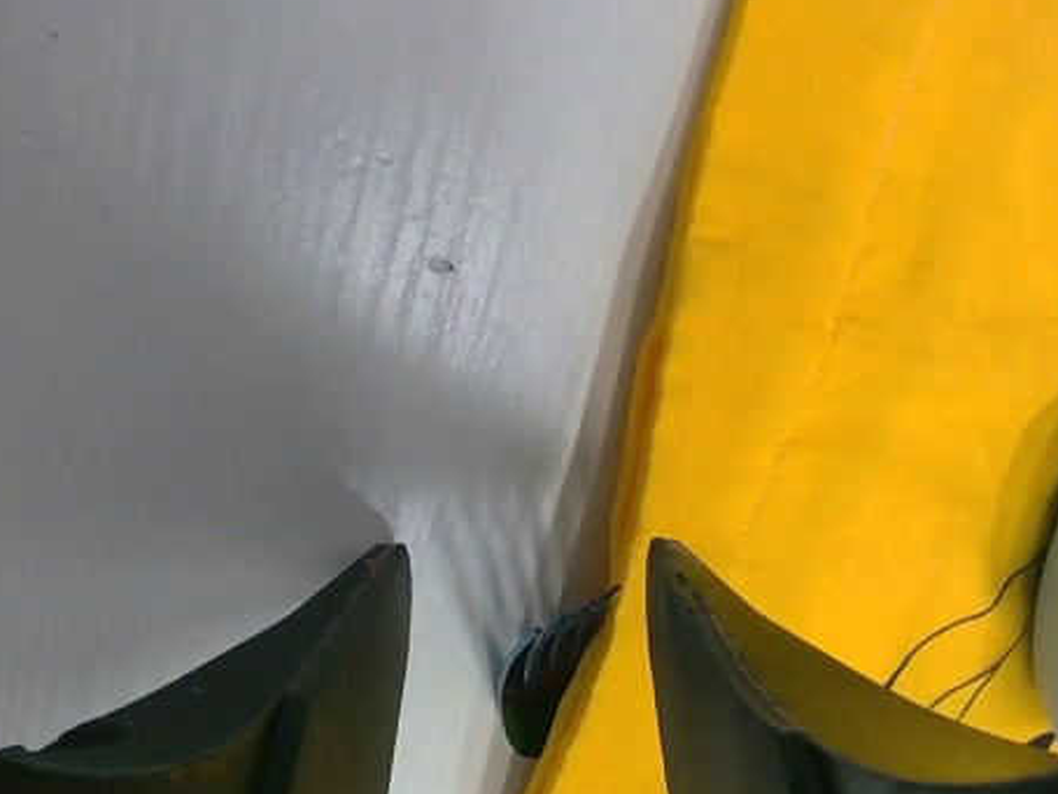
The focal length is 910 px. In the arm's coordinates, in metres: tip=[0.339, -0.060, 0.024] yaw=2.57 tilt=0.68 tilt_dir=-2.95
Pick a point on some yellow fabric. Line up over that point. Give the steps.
Yellow fabric: pixel (968, 168)
Spot straight below the gripper: (497, 541)
Gap right in the picture: about 0.102 m
Gap up in the picture: about 0.056 m
Picture right, in the arm's axes = (cos(yaw), sin(yaw)) = (cos(2.57), sin(2.57)) = (-0.841, 0.541)
Picture up, in the arm's axes = (-sin(yaw), cos(yaw)) = (-0.541, -0.841)
Move = gap right * picture right + gap up * picture up = 0.102 * (-0.841, 0.541) + 0.056 * (-0.541, -0.841) = (-0.116, 0.008) m
Goal = tip + move = (0.339, -0.060) + (-0.116, 0.008) = (0.223, -0.052) m
Distance to move = sqrt((-0.116)^2 + 0.008^2) = 0.116 m
Lined up to begin with (within 0.02 m)? 0.116 >= 0.02, so no
